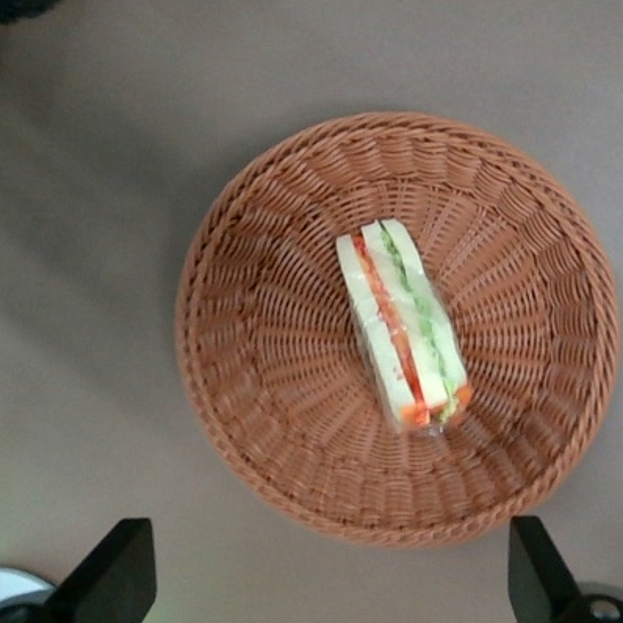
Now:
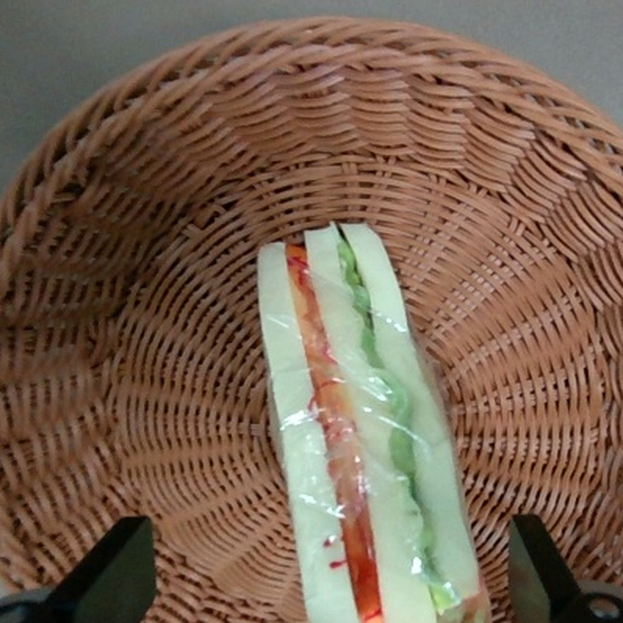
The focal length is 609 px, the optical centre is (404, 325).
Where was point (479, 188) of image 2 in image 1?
[458, 191]
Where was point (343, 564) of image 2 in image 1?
[403, 377]
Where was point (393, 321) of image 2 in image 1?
[416, 269]
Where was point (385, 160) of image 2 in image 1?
[402, 181]
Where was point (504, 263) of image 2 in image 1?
[477, 233]
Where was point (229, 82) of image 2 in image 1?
[316, 152]
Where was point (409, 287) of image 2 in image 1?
[423, 252]
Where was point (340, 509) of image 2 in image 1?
[399, 356]
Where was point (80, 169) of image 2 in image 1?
[240, 206]
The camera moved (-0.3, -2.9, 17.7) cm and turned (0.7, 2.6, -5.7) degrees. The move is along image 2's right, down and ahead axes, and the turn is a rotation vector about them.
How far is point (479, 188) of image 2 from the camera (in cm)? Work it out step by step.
In image 1: (458, 191)
Lens distortion: small
With the camera's turn undone = (458, 191) rotated by (-0.7, -2.6, 5.7) degrees = (443, 204)
Shift in x = 443 - 479 = -36 px
Pixels from centre = 443 - 404 = 39 px
Depth = (focal length * move right - pixels from centre * move ahead) / shift = (609 * (-0.3) - 39 * 17.7) / (-36) = (-182.7 - 690.3) / (-36) = -873 / (-36) = 24.2 cm
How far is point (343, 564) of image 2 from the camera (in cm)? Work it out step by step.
In image 1: (403, 377)
Lens distortion: small
With the camera's turn undone = (403, 377) rotated by (-0.7, -2.6, 5.7) degrees = (370, 383)
Shift in y = 383 - 564 = -181 px
Pixels from centre = 383 - 325 = 58 px
Depth = (focal length * move down - pixels from centre * move ahead) / shift = (609 * (-2.9) - 58 * 17.7) / (-181) = (-1766.1 - 1026.6) / (-181) = -2792.7 / (-181) = 15.4 cm
